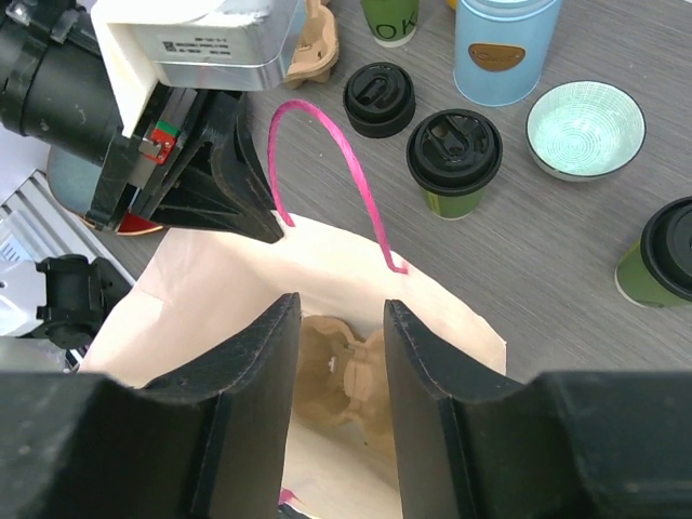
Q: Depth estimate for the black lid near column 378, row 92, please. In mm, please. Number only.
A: 513
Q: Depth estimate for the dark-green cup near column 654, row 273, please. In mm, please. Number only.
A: 335
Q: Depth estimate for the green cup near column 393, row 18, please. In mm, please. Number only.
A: 524
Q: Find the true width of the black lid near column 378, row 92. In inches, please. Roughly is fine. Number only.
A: 3
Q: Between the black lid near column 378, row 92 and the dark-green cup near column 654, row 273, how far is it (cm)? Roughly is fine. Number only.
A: 35
